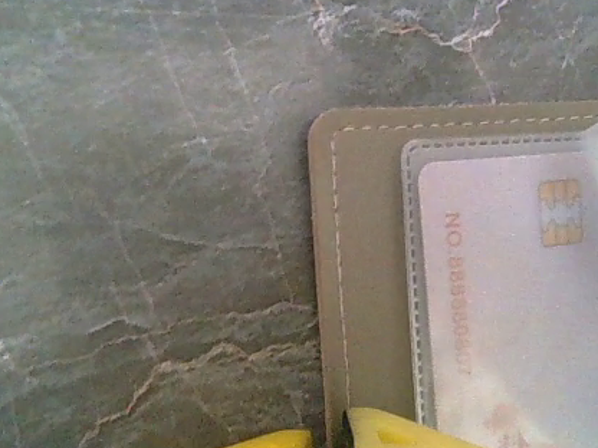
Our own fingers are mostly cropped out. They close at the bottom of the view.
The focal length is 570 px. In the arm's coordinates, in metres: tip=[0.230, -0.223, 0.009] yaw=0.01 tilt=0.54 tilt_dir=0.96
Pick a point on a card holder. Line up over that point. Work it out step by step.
Card holder: pixel (361, 280)
Spot straight below the gripper: (323, 430)
Error right in the image ≈ 0.007 m
Error up in the image ≈ 0.025 m
Image right, in the arm's axes = (cos(yaw), sin(yaw)) = (cos(0.01), sin(0.01)) = (1.000, 0.010)
Image up, in the arm's axes = (-sin(yaw), cos(yaw)) = (-0.010, 1.000)
Move = error right · image right + error up · image up = 0.007 · (1.000, 0.010) + 0.025 · (-0.010, 1.000) = (0.007, 0.025) m
New position = tip + move = (0.230, -0.223) + (0.007, 0.025) = (0.237, -0.198) m
Length of the move = √(0.007² + 0.025²) = 0.026 m
Lined up already (within 0.02 m)? 0.026 ≥ 0.02, so no
